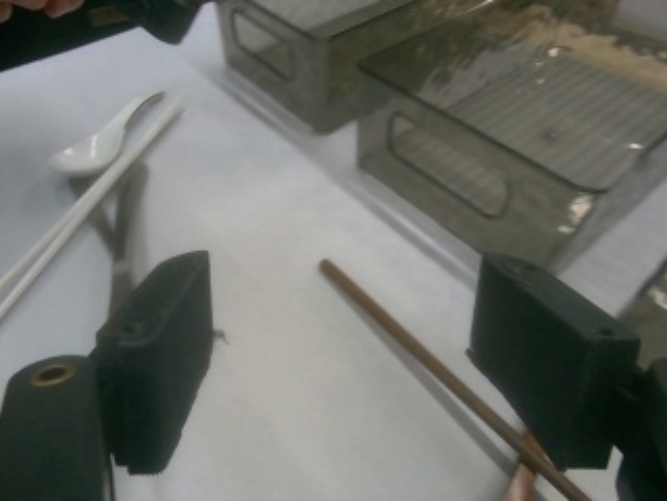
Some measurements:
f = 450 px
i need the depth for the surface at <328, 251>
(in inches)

11.0 inches.

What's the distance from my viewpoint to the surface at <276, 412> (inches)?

8.5 inches.

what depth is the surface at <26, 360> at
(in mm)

232 millimeters.

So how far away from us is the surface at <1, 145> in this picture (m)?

0.351 meters.

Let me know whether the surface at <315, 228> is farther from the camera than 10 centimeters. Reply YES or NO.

YES.

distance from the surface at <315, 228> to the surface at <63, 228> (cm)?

17.0 centimeters.

